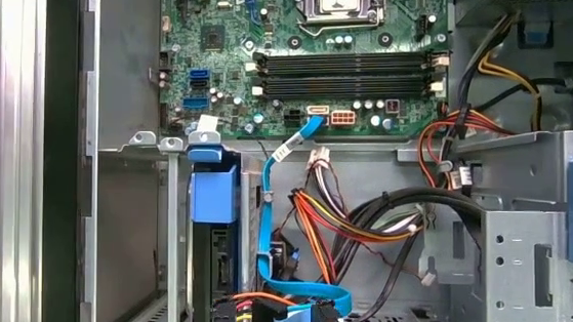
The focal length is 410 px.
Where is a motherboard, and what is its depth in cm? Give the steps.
Location: (298, 16)
Edge pixels: (162, 26), (447, 26)
Apparent size = 447 - 162 = 285 px
Real size: about 24.5 cm
Distance = focal length * real size / apparent size = 410 * 24.5 / 285 = 35.2 cm
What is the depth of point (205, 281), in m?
0.22
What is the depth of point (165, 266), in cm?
37.8
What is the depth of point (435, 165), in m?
0.33
